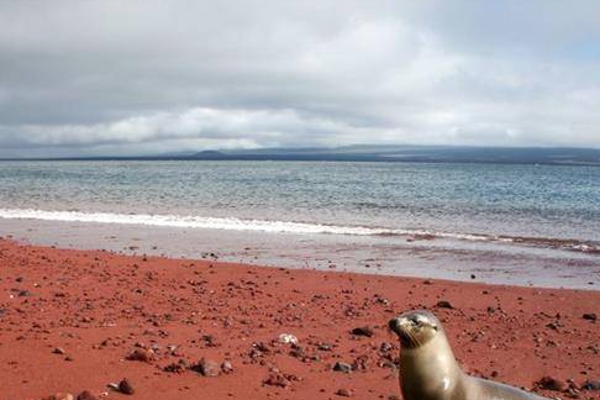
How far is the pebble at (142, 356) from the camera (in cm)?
868.0
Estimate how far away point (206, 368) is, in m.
8.414
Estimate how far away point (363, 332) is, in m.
10.844
